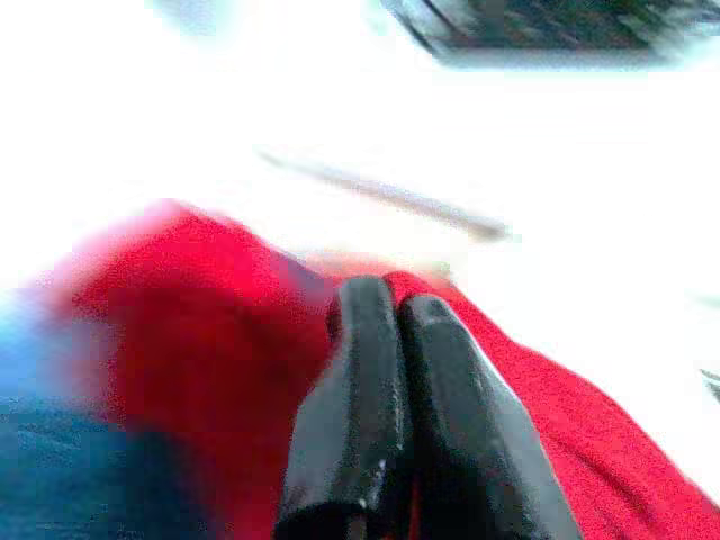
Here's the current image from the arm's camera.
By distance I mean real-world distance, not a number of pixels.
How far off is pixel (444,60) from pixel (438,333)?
31.7 centimetres
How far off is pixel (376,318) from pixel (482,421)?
2.3 centimetres
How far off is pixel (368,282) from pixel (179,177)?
24.9 centimetres
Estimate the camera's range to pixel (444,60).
33.9 centimetres
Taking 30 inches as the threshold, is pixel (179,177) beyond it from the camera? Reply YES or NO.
NO
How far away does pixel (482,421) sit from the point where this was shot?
5.9 centimetres
